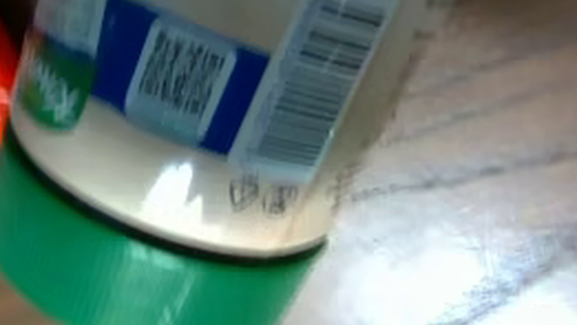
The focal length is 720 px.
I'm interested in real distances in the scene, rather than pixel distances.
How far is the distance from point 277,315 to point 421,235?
0.186ft

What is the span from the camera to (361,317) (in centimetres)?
18.5

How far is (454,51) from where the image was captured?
0.534ft

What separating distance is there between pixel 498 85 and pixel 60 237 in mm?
98

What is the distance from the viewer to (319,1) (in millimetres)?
99

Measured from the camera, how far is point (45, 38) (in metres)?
0.11

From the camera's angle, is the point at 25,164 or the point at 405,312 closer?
the point at 25,164

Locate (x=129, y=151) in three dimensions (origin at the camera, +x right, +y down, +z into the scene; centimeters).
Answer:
(-2.4, -0.2, 10.6)

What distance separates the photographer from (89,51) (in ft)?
0.34

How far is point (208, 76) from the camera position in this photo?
0.10 m

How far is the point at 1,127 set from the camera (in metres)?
0.16

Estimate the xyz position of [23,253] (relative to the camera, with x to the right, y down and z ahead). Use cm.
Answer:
(-4.6, 1.6, 11.8)

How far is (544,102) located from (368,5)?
0.07 m

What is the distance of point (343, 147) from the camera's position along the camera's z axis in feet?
0.38

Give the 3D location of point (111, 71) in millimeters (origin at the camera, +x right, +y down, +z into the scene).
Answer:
(-26, -13, 103)

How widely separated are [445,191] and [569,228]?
0.086ft

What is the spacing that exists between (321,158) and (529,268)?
8.3cm

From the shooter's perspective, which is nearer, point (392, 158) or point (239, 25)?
point (239, 25)

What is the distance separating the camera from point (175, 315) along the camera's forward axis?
11.7 centimetres

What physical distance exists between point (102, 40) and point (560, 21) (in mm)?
98

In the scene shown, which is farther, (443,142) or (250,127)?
(443,142)
